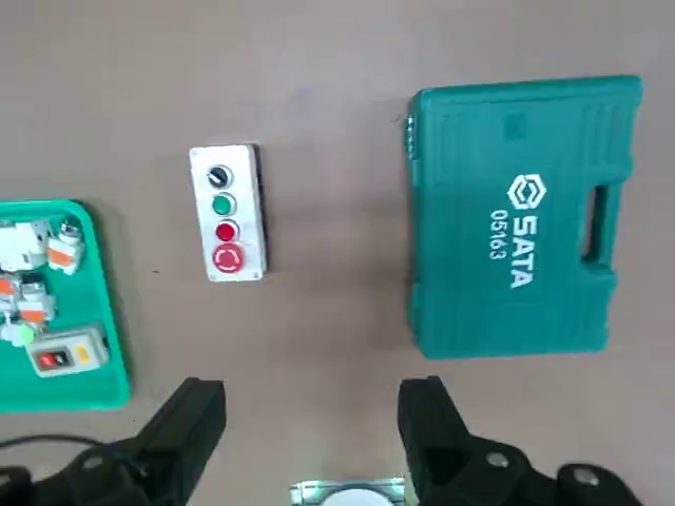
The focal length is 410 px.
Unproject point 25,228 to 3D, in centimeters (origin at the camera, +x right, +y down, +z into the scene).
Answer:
(-42.8, -4.0, 54.9)

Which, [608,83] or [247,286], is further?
[247,286]

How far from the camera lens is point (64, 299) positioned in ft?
2.006

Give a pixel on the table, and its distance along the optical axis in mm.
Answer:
(316, 63), 512 mm

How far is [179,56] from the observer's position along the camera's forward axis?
1.685 feet

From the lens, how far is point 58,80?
0.526 meters

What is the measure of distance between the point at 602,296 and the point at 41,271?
0.781 meters

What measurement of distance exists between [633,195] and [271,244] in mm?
500

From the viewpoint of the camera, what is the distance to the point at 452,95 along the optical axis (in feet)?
1.488

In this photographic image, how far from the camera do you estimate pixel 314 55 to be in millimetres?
509

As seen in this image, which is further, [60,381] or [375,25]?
[60,381]

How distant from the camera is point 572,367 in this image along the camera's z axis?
2.058 feet

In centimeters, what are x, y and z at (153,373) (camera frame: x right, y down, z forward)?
(-30.1, 18.7, 65.1)

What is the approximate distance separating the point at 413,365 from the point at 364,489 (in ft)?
0.834

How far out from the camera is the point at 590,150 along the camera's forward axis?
464 mm

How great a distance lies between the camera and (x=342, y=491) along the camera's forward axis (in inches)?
27.56

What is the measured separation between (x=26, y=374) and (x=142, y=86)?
0.497 m

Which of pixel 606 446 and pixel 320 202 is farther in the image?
pixel 606 446
